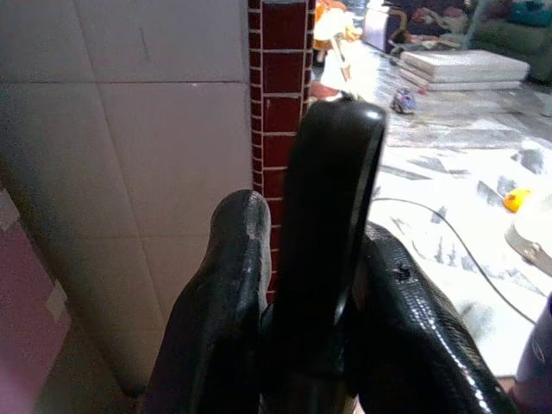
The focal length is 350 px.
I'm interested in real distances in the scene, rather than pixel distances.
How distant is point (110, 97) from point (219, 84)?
126 mm

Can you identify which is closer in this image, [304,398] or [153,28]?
[304,398]

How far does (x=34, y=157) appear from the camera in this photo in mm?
441

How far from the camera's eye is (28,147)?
43.1 cm

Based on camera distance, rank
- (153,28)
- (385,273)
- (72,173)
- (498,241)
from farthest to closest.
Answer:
(498,241) → (72,173) → (153,28) → (385,273)

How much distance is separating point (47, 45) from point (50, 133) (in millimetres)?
105

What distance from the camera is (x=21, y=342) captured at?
38.1 centimetres

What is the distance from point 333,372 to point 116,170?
0.46 meters

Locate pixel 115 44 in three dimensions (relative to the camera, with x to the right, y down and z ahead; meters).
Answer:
(-0.173, -0.170, 0.367)

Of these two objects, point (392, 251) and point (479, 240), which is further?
point (479, 240)

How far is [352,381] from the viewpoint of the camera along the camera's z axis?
64 millimetres

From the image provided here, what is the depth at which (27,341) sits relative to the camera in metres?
0.39

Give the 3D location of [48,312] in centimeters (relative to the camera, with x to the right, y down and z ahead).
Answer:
(-28.8, 13.4, 43.5)

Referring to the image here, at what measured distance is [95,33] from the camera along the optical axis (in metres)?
0.36

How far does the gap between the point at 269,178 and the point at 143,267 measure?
0.887 feet

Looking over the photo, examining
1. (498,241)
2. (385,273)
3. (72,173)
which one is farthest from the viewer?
(498,241)

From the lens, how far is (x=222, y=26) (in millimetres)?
361

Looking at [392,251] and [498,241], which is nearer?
[392,251]

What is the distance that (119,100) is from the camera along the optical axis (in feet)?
1.32

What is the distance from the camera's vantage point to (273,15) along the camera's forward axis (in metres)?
0.35

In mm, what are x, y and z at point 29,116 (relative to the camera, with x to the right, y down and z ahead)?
(-294, -105, 409)

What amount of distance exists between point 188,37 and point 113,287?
433 mm

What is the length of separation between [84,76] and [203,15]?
0.15m
